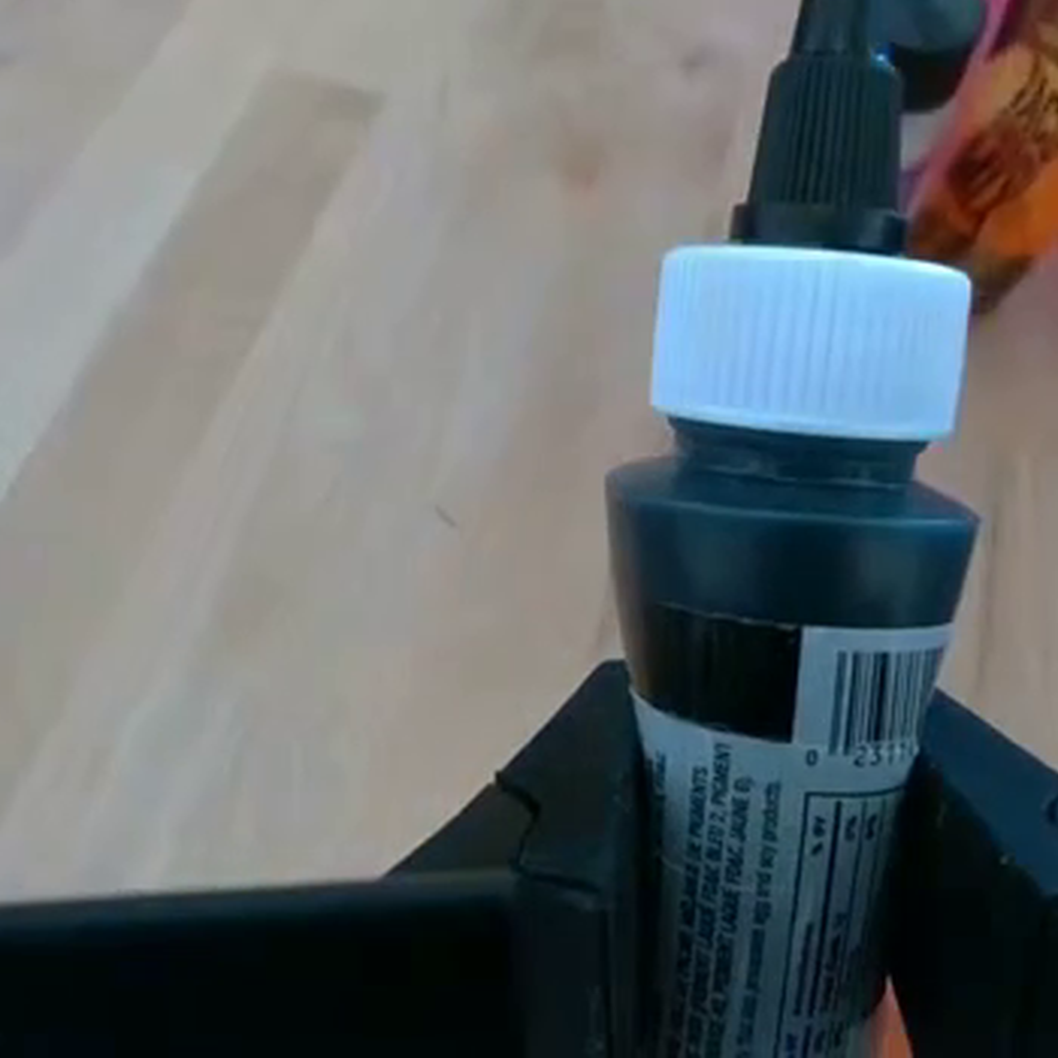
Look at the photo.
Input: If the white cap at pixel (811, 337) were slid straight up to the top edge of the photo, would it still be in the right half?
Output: yes
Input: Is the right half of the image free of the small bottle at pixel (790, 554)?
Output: no
